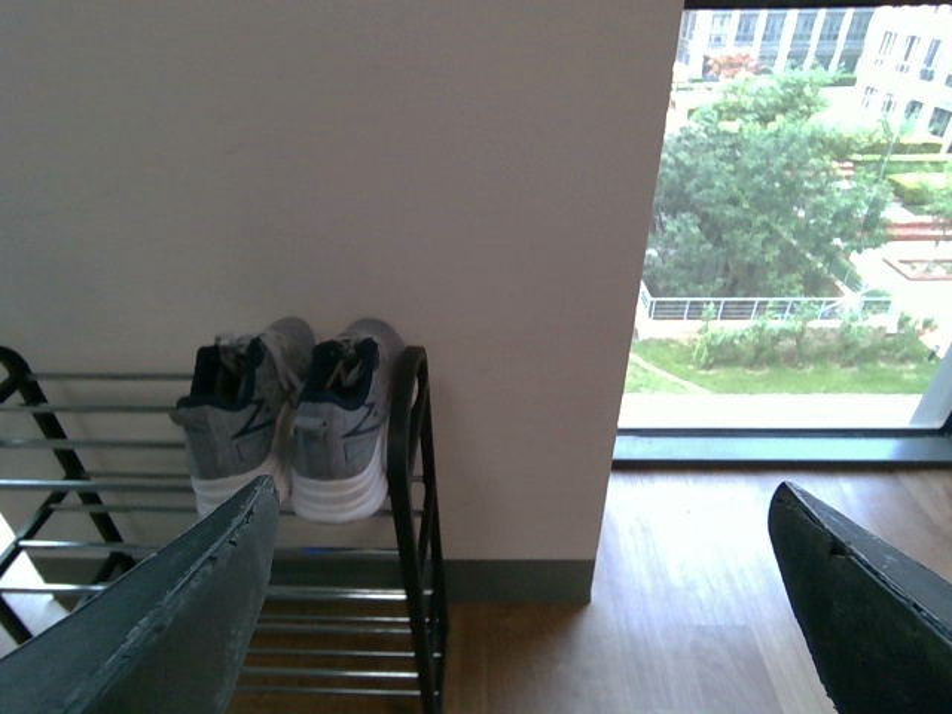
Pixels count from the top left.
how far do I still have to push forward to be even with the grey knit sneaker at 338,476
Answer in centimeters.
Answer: 28.0 cm more.
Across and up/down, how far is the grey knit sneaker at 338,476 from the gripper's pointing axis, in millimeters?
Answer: It's 117 mm left and 238 mm down.
